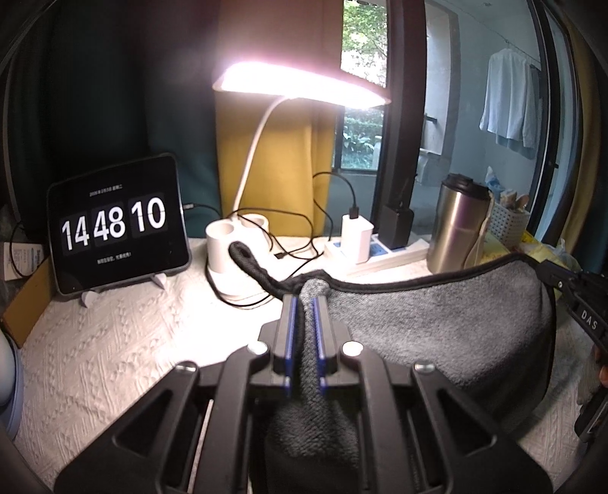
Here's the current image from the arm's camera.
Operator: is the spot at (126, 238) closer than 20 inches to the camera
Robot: Yes
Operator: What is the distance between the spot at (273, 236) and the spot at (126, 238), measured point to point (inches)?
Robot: 9.8 inches
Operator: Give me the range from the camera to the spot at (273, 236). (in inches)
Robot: 15.9 inches
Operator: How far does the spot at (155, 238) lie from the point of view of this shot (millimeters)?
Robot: 298 millimeters
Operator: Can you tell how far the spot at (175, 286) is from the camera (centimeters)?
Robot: 29.8 centimeters
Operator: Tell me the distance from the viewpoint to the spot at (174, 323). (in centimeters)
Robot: 24.5 centimeters
